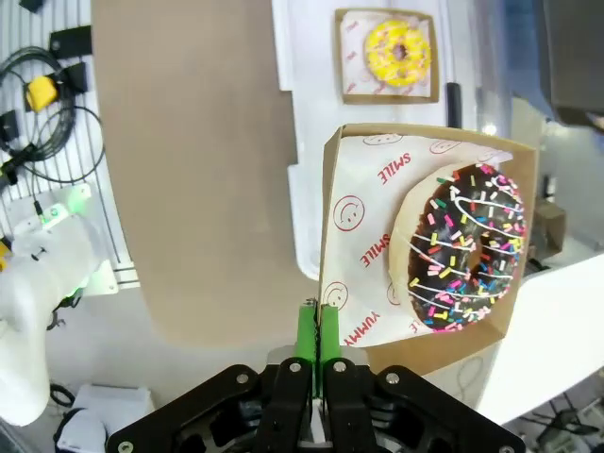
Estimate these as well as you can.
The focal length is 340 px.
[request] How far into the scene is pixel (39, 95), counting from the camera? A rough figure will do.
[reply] about 0.45 m
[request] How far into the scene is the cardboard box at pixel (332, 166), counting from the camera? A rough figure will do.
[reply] about 0.15 m
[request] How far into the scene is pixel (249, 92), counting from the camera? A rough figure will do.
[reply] about 0.42 m
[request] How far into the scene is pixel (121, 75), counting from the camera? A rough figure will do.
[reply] about 0.39 m
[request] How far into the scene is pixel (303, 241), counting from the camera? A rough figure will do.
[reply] about 0.49 m
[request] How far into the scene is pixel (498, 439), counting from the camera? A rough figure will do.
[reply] about 0.07 m
